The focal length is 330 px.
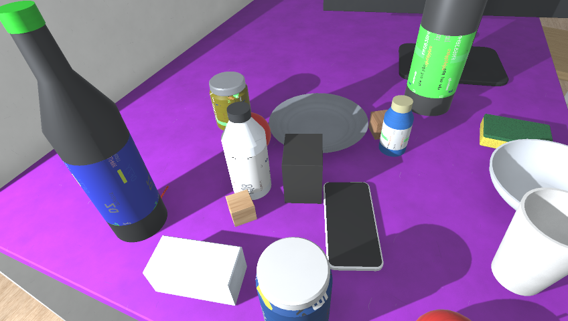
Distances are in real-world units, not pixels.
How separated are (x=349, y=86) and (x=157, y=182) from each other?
0.439m

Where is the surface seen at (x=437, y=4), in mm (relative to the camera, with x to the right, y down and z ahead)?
(235, -240, 507)

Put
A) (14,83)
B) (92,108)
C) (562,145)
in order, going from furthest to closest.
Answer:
(14,83)
(562,145)
(92,108)

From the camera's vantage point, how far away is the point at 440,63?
1.819ft

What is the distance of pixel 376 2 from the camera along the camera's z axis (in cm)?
70.5

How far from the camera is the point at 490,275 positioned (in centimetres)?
39.5

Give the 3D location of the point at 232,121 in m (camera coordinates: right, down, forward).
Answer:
(-0.065, -0.050, 0.420)

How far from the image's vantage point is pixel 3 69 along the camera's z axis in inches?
20.22

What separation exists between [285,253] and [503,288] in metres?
0.270

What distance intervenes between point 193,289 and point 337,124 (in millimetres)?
381

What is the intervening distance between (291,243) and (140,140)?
0.424m

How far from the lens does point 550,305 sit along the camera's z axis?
1.205 feet

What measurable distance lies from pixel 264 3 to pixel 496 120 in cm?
85.6

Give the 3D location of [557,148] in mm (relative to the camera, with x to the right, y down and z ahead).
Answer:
(408, -17, 492)

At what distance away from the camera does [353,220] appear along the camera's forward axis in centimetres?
45.4

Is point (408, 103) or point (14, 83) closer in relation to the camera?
point (408, 103)

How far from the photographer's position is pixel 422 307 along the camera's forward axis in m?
0.373

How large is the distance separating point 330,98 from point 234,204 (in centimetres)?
31.9

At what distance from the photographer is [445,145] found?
0.565m

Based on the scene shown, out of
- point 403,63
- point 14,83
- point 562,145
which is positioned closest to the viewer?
point 562,145

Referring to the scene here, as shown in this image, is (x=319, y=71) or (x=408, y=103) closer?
(x=408, y=103)

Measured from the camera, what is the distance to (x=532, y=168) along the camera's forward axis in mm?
503
